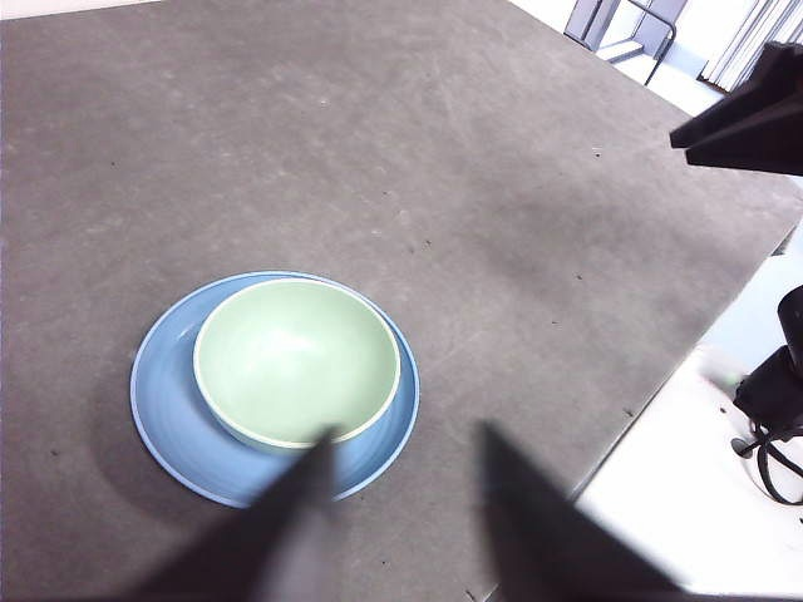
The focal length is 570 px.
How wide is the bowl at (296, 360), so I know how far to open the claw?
14.5cm

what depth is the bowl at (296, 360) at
44.4cm

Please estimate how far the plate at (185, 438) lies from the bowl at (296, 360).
9.7cm

